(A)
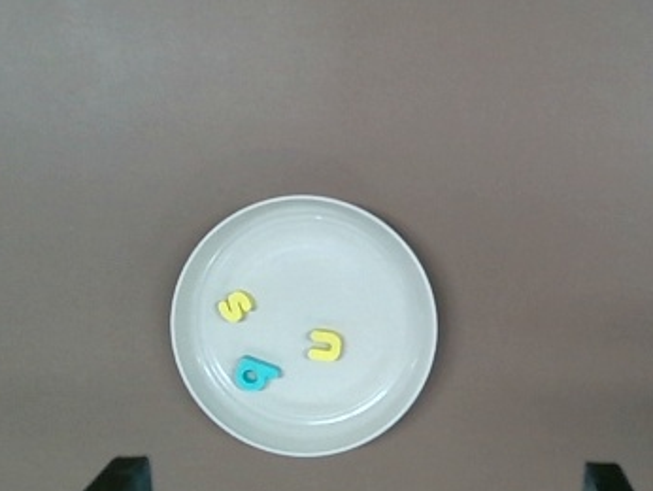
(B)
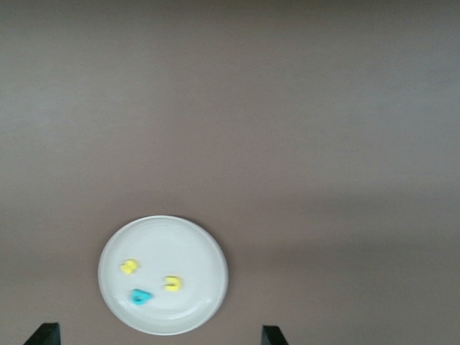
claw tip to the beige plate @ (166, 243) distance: 378 mm.
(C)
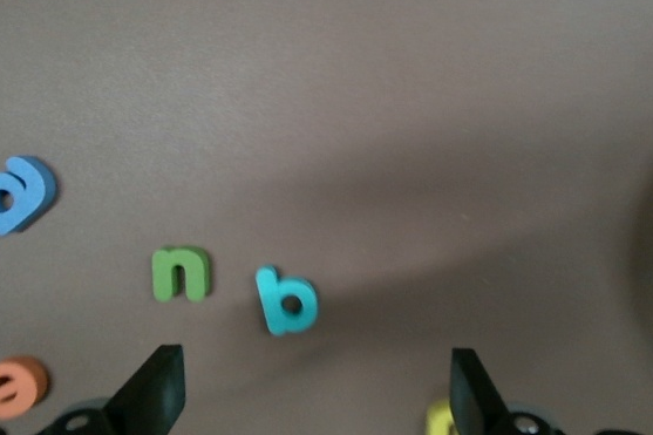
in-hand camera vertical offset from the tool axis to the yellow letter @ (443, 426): Down by 61 mm.
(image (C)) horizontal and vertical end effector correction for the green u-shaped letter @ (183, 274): Left by 67 mm, then up by 17 mm.
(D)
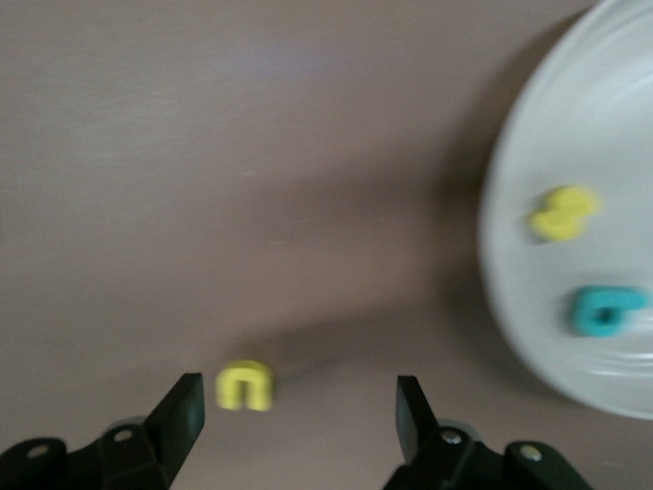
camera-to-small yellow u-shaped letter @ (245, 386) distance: 203 mm.
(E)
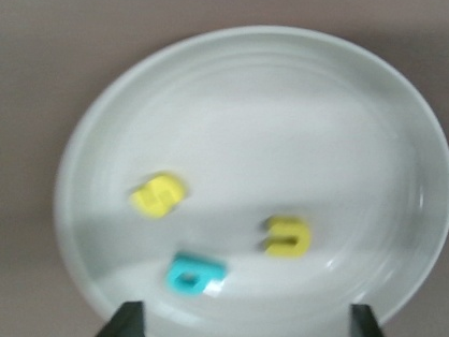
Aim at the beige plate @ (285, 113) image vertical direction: Up.
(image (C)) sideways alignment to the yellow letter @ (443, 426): Right by 57 mm.
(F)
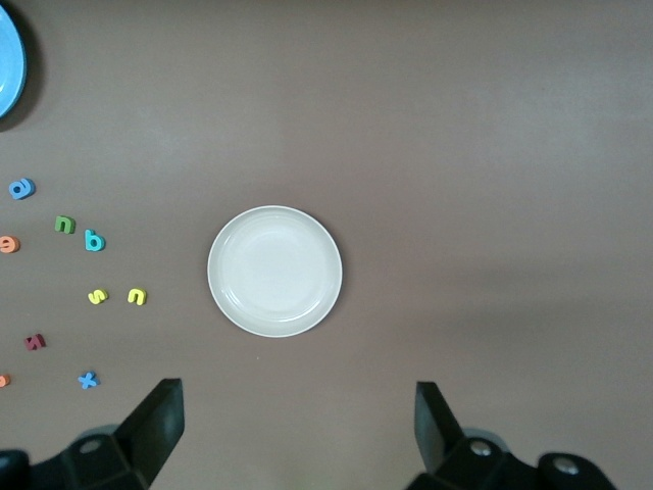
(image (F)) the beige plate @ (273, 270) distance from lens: 601 mm.
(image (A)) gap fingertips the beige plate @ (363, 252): 393 mm.
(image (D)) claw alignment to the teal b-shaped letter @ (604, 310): Right by 144 mm, then up by 26 mm.
